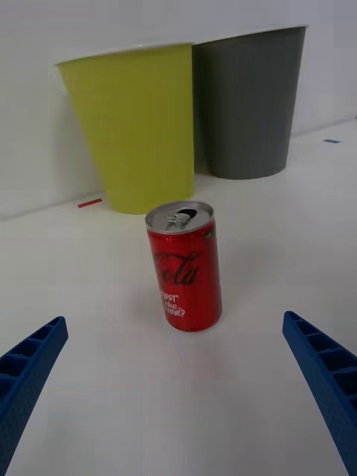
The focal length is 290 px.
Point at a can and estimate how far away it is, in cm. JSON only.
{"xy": [184, 268], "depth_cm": 21.5}
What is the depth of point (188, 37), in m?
0.55
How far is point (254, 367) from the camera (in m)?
0.21
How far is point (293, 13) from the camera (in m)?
0.62
